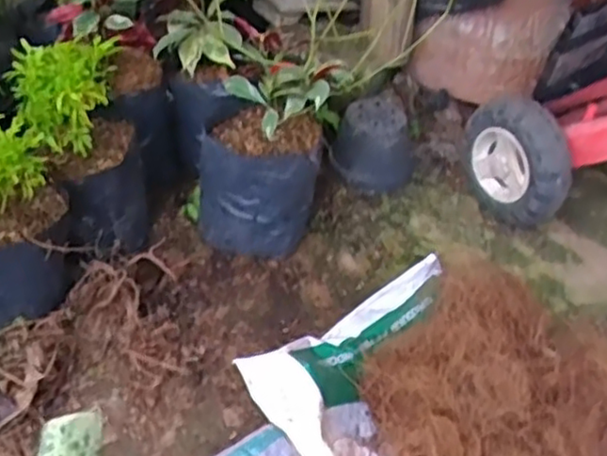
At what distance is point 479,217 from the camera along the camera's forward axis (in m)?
1.007

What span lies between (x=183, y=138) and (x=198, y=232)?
0.456 feet

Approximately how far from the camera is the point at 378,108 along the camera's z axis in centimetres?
104.8

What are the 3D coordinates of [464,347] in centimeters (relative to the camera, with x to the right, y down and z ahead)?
(16.1, 11.9, 68.0)

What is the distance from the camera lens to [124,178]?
33.04 inches

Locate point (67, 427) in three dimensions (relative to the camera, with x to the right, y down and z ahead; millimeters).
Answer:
(-93, 78, 274)

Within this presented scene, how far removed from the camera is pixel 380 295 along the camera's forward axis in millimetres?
860

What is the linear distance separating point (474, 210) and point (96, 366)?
57.6 centimetres

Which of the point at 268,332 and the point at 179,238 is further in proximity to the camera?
the point at 179,238

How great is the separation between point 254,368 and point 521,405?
0.878ft

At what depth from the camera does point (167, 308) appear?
32.64 inches

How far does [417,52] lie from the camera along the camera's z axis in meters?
1.273

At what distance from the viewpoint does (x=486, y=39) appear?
1.181 m

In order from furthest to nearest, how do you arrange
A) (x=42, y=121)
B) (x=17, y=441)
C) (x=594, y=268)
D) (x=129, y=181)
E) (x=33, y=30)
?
(x=33, y=30) → (x=594, y=268) → (x=129, y=181) → (x=42, y=121) → (x=17, y=441)

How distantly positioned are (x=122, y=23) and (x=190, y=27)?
8.5 cm

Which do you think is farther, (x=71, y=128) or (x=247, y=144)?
(x=247, y=144)

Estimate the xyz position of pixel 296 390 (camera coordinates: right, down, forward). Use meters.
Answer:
(-0.006, 0.162, 0.685)

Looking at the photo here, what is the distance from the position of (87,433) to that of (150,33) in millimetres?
790

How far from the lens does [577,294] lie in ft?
2.978

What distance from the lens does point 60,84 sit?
0.755 metres

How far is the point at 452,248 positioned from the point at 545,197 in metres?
0.143

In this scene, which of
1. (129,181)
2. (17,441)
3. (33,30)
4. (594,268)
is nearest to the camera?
(17,441)
